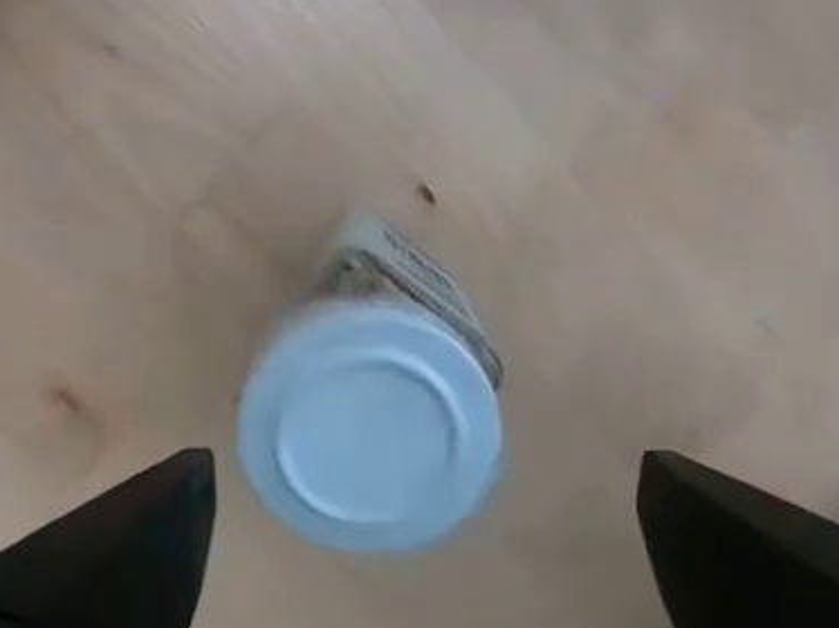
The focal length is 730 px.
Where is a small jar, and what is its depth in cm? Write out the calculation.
Pixel: (371, 427)
Opposite edges: (275, 335), (497, 476)
Size in pixels = √((497 − 275)² + (476 − 335)²) = 263 px
Physical size ≈ 4.3 cm
Distance = focal length × physical size / size in pixels = 730 × 4.3 / 263 = 11.9 cm
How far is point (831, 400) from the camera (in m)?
0.23
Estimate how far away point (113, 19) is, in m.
0.20
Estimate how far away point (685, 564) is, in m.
0.09
